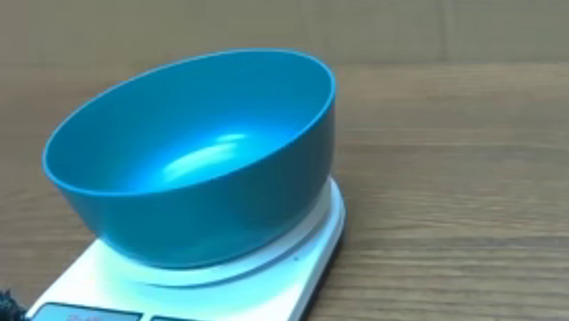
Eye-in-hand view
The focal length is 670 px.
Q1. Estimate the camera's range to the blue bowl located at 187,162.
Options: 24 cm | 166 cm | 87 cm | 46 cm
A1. 46 cm

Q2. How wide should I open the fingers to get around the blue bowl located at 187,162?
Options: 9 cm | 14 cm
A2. 14 cm

